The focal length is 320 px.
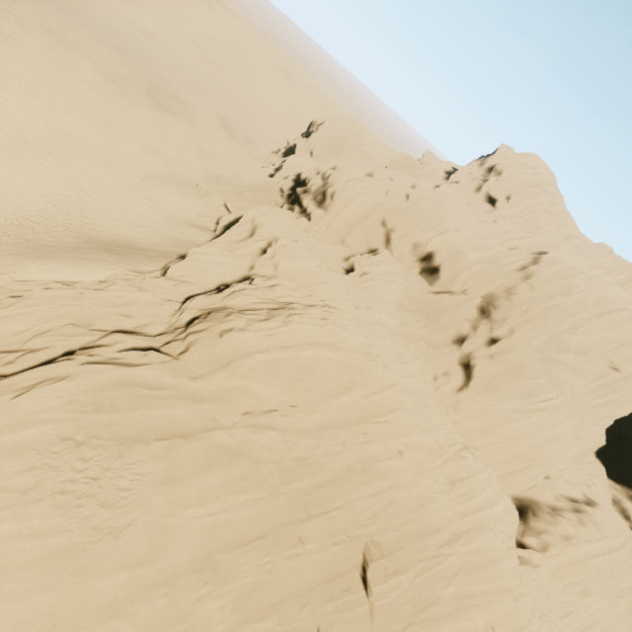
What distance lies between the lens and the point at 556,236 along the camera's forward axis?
30391mm

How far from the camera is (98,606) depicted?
9648mm

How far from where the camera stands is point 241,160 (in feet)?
177

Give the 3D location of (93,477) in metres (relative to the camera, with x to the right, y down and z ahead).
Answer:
(-7.25, 5.26, 10.29)

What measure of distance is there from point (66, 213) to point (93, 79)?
799 inches

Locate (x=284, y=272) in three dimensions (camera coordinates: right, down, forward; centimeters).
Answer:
(-211, -298, 2141)

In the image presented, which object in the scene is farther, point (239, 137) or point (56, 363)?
point (239, 137)

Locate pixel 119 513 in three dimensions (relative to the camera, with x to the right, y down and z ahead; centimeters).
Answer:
(-639, 645, 1030)

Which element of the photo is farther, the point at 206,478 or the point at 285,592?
the point at 285,592

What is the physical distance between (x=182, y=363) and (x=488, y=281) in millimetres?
25131

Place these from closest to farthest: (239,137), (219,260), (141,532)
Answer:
1. (141,532)
2. (219,260)
3. (239,137)

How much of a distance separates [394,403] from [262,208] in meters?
23.1

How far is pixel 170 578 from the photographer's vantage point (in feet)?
36.4

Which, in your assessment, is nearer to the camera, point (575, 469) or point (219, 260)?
point (219, 260)

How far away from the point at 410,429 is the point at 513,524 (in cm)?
974

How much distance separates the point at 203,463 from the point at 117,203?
2756 cm

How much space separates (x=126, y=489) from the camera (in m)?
10.7

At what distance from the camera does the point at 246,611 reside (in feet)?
47.2

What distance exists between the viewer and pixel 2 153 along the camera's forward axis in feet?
79.8

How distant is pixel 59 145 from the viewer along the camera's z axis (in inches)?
1105

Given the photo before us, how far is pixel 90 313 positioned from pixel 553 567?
3286cm

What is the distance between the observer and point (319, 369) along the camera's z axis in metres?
15.2

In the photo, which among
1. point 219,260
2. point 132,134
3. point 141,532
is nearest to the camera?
point 141,532
